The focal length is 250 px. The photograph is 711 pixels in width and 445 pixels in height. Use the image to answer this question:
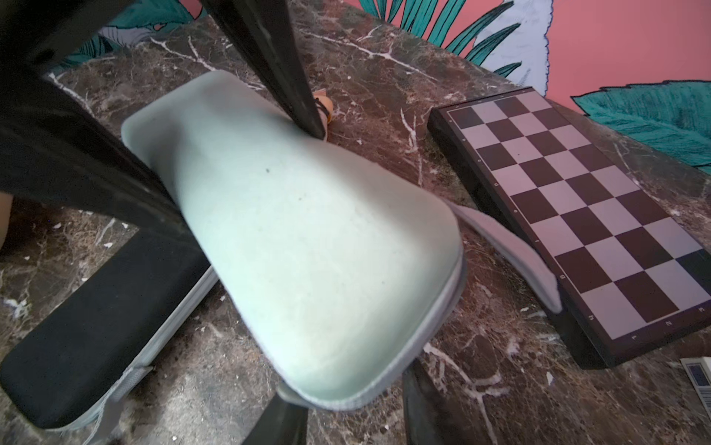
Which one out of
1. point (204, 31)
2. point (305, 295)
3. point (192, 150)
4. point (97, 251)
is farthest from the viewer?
point (204, 31)

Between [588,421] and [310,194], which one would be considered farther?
[588,421]

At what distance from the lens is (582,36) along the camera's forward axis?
0.338m

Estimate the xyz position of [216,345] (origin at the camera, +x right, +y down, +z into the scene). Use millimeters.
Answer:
(-114, 91, 209)

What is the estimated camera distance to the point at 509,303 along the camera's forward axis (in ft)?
0.741

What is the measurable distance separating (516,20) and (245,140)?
1.582 ft

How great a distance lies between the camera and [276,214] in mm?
76

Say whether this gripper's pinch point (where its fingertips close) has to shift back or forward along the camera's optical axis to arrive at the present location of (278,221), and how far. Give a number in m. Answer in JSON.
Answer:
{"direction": "back", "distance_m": 0.021}

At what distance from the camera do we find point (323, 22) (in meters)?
0.482

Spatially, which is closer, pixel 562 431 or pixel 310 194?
pixel 310 194

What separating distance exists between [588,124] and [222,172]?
0.456 m

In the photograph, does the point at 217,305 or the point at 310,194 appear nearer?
the point at 310,194

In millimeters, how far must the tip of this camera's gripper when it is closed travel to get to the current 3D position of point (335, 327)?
47

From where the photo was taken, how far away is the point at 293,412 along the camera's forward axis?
0.069 metres

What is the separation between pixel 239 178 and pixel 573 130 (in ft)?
1.223

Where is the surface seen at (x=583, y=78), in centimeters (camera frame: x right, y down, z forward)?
(33.5, -20.2, 35.9)

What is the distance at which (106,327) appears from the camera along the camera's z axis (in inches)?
6.86

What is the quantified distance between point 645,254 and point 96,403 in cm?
43.7

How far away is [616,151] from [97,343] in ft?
1.819

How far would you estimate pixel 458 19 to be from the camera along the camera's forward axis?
429mm

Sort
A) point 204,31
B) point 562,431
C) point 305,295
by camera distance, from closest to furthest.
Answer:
1. point 305,295
2. point 562,431
3. point 204,31

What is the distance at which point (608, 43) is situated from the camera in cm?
32.4

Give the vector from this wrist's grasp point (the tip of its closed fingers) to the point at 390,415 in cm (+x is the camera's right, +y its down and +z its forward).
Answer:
(2.8, 7.9, 9.1)

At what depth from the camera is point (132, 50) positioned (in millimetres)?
431

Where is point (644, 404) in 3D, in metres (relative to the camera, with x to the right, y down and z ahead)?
(0.224, 0.124, 0.189)

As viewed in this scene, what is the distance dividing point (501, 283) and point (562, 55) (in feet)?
1.150

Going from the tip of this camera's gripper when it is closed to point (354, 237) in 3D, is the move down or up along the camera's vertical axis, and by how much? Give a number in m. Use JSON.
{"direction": "up", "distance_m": 0.048}
